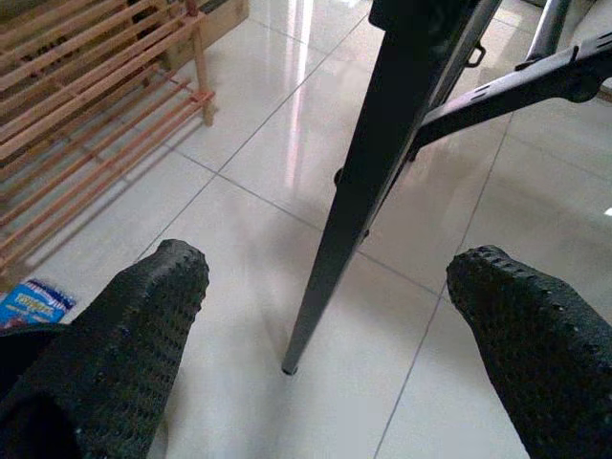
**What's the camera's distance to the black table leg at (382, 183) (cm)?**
Around 18.0 cm

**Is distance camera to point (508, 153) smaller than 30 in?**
No

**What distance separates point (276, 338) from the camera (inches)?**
Around 28.0 in

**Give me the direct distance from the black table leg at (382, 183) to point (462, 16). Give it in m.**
Around 0.082 m

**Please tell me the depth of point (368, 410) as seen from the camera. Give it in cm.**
Around 66.5 cm

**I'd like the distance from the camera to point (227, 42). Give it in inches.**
Around 44.1 in

